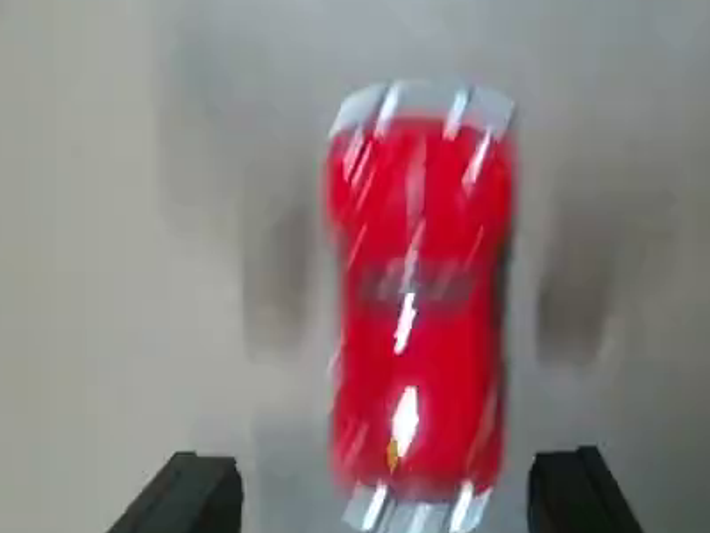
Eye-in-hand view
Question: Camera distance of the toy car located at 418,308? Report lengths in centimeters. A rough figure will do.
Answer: Around 15 cm

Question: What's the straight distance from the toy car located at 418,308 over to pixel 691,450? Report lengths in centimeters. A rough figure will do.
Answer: Around 10 cm

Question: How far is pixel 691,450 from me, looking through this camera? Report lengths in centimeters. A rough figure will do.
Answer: Around 18 cm

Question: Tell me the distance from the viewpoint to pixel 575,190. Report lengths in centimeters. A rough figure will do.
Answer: Around 17 cm

